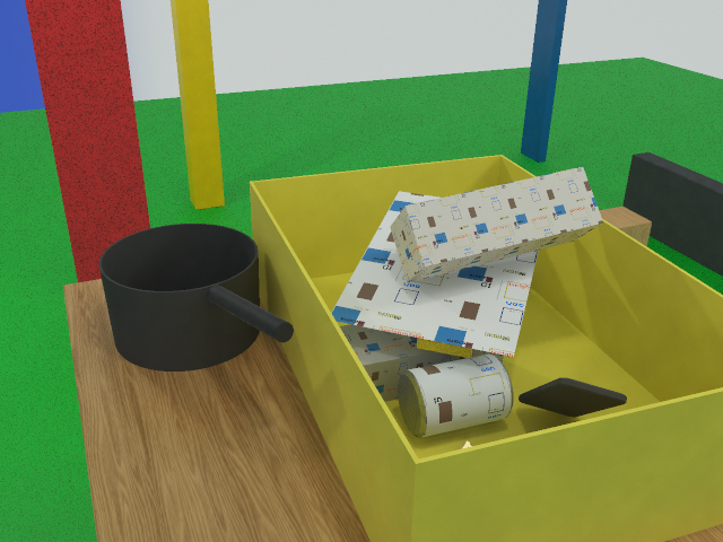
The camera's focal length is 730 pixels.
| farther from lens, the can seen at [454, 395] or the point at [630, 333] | The point at [630, 333] |
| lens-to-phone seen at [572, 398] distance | 75 cm |
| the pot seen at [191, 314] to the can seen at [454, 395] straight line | 33 cm |
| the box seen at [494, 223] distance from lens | 84 cm |
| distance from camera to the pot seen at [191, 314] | 88 cm |
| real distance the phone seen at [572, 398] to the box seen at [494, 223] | 22 cm |
